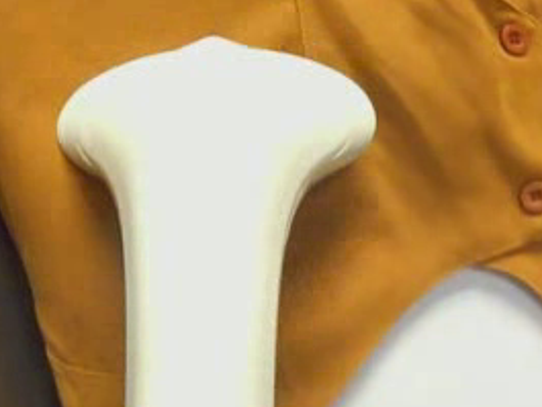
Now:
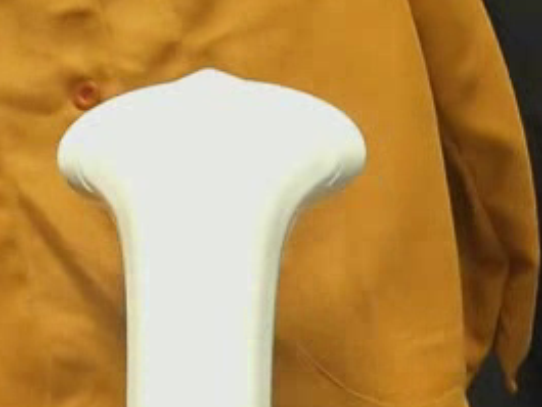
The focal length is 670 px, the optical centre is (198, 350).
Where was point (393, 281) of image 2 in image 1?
out of view
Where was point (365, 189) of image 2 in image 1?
out of view
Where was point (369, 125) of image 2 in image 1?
out of view
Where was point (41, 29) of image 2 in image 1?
out of view
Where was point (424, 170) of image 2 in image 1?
out of view
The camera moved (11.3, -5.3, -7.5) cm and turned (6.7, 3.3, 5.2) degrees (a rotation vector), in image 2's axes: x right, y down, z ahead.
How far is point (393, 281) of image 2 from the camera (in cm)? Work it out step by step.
In image 1: out of view, so can't triangulate
Depth ≈ 36.3 cm
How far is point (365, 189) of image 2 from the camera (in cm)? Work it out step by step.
In image 1: out of view, so can't triangulate
Depth ≈ 34.7 cm
